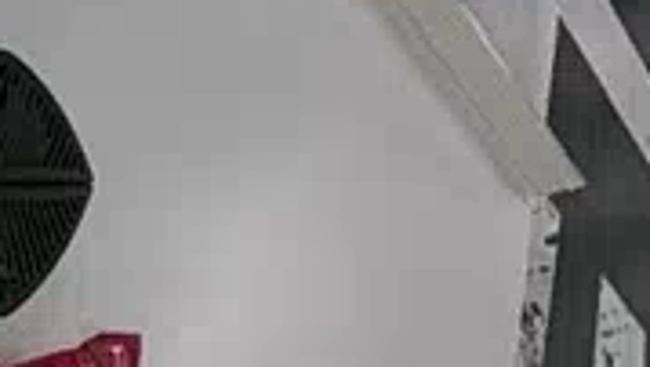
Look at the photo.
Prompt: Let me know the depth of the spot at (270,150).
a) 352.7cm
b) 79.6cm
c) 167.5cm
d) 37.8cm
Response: d

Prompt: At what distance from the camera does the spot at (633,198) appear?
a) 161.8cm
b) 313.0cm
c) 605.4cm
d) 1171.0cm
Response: b

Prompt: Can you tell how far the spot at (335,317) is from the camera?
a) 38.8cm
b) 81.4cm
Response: a

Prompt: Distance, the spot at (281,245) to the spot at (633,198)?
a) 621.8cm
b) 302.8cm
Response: b

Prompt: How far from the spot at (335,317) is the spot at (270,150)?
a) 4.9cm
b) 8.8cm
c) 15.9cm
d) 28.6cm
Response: b

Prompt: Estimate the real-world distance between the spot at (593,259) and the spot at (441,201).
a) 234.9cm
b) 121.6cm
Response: a

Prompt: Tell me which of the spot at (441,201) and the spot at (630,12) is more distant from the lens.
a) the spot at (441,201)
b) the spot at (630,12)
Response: b

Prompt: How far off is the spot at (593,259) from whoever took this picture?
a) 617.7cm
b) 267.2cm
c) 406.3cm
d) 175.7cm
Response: b

